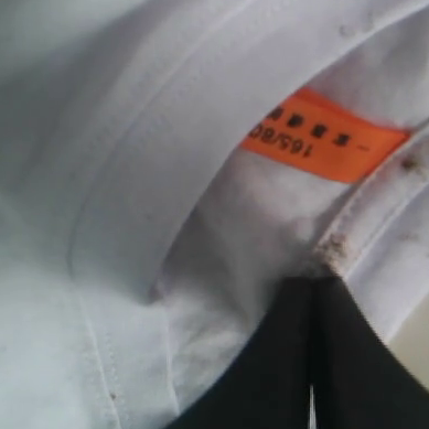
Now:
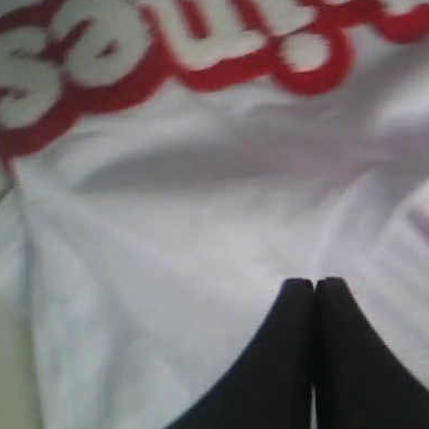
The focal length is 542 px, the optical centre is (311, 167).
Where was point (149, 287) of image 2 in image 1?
out of view
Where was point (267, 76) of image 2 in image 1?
out of view
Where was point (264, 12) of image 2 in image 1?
out of view
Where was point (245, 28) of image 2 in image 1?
out of view
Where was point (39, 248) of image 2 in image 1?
out of view
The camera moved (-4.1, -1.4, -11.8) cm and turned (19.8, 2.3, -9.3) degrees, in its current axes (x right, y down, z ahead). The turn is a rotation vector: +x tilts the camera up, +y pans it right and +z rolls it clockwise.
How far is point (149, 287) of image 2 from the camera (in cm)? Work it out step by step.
In image 1: out of view, so can't triangulate
Depth by eye ~ 23.5 cm
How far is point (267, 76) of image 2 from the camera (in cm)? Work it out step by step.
In image 1: out of view, so can't triangulate
Depth by eye ~ 24.0 cm
